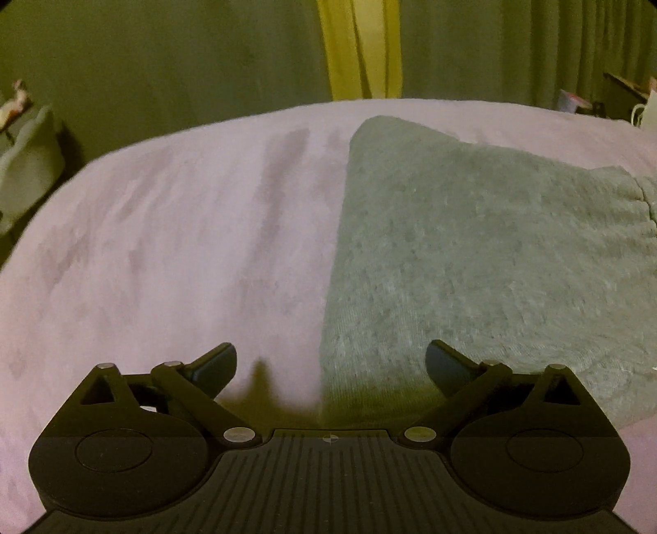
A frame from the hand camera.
How far is the big pink blanket near column 164, row 246 from the point at column 370, row 19, in mm? Digits only.
Answer:
1009
Could you check if the point at column 458, row 117 is closer to the camera than 500 mm? Reply YES or NO.
Answer:
YES
Give a pixel on the yellow strip, and its distance along the optical axis in mm.
Answer:
column 360, row 46, 840 mm
what's the real distance the point at column 171, row 200 to the point at column 328, row 65
Answer in mm. Digits only.
Answer:
908
